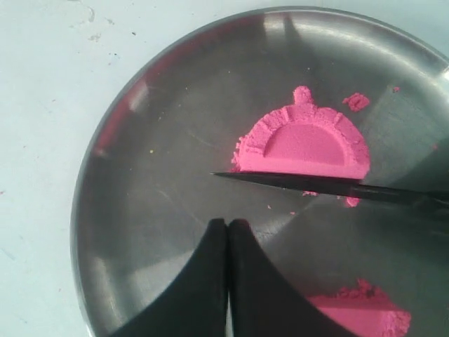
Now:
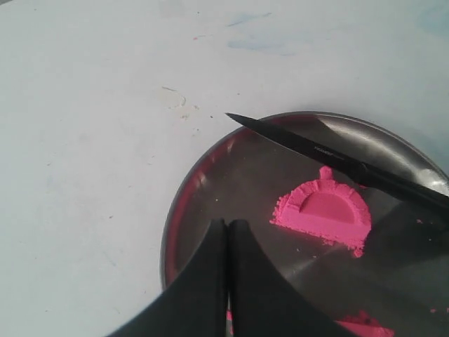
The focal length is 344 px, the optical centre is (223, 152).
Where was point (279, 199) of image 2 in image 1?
[239, 141]
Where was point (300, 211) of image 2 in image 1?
[265, 155]
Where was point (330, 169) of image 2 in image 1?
[307, 90]
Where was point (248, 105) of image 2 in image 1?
[187, 10]
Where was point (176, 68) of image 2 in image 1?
out of view
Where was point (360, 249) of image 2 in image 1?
[356, 195]
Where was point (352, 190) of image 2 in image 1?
[339, 115]
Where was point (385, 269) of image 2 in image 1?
[390, 219]
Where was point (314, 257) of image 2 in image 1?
[292, 213]
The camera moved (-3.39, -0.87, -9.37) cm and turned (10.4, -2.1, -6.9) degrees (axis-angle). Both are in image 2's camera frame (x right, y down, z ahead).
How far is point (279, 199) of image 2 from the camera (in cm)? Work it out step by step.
Same point in image 1: (239, 141)
Lens distortion: small
With the camera's turn undone = (239, 141) rotated by (-10.4, 2.1, 6.9) degrees = (249, 207)
Shift in x = 249 − 279 = -30 px
Pixels from centre = 249 − 223 = 26 px
Depth = (focal length × move right − pixels from centre × move ahead) / shift = (344 × (-3.39) − 26 × (-9.37)) / (-30) = (-1166.16 − (-243.62)) / (-30) = -922.54 / (-30) = 30.8 cm
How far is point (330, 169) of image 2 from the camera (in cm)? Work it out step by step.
Same point in image 1: (307, 90)
Lens distortion: small
With the camera's turn undone = (307, 90) rotated by (-10.4, 2.1, 6.9) degrees = (322, 164)
Shift in x = 322 − 330 = -8 px, too small to triangulate
Estimated depth ≈ 31.6 cm
